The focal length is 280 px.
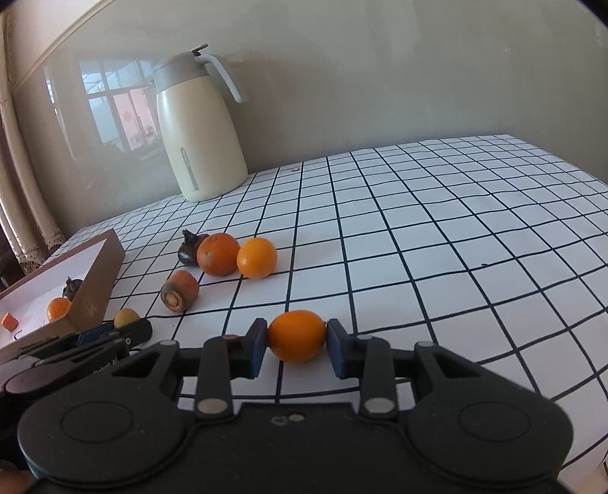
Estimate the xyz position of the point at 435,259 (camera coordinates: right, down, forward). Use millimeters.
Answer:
(111, 2, 211)

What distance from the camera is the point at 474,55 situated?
0.390 meters

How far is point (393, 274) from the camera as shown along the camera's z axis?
210 millimetres

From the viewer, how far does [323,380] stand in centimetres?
15.0

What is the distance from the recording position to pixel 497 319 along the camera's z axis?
14.5 centimetres

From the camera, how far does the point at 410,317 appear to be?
0.562 feet

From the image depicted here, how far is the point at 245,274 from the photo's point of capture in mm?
239

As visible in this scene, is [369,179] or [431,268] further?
[369,179]

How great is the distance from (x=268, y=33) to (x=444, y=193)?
17.06 inches

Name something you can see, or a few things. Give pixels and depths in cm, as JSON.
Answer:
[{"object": "small orange", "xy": [296, 336], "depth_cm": 13.0}]

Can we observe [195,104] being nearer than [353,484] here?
No

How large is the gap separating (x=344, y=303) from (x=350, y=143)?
425 millimetres

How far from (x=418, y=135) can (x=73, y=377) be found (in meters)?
0.625

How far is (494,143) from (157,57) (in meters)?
0.704

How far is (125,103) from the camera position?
48.3 cm

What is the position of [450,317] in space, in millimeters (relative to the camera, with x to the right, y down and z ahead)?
(97, 38, 160)

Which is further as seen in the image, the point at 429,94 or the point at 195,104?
the point at 429,94

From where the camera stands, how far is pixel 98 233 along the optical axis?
537 millimetres
